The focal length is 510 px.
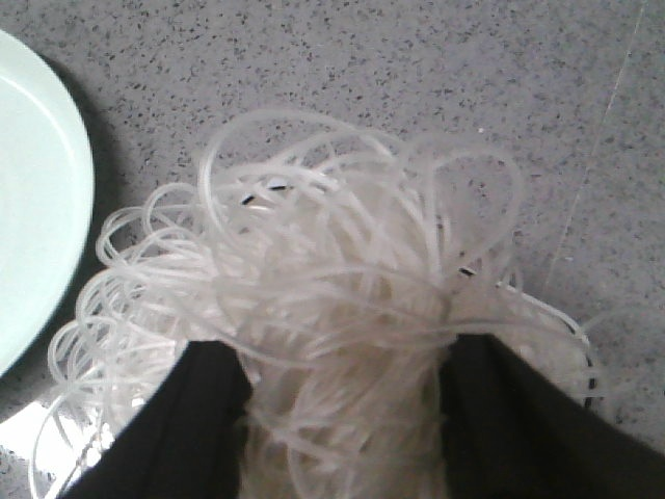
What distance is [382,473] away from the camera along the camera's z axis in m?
0.10

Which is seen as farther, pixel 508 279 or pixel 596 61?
pixel 596 61

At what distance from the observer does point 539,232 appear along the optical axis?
22.7cm

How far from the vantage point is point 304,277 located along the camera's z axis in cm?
11.1

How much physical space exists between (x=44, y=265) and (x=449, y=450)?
0.542ft

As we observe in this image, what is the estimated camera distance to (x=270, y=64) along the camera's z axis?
24.2 cm

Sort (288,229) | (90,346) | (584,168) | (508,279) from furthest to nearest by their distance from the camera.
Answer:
(584,168) > (508,279) > (90,346) > (288,229)

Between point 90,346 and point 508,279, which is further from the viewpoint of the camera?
point 508,279

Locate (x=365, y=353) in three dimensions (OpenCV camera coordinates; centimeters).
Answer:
(0.7, 2.3, 10.1)

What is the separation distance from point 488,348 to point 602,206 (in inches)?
6.65

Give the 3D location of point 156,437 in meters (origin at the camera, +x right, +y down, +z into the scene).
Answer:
(-0.026, 0.030, 0.077)

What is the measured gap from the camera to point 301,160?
0.21 metres

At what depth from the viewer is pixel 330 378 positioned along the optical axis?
9.8 centimetres

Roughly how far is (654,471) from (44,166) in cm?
22.1

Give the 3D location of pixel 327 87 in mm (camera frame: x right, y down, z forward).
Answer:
(-1, -70, 241)

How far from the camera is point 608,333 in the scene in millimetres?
215

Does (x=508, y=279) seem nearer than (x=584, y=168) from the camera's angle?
Yes

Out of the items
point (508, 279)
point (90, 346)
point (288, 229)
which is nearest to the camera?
point (288, 229)

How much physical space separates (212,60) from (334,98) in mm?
59

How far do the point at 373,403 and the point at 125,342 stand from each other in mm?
78

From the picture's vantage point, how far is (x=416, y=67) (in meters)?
0.25

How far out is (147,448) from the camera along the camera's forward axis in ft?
0.24

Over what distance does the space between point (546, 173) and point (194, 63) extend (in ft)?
0.56
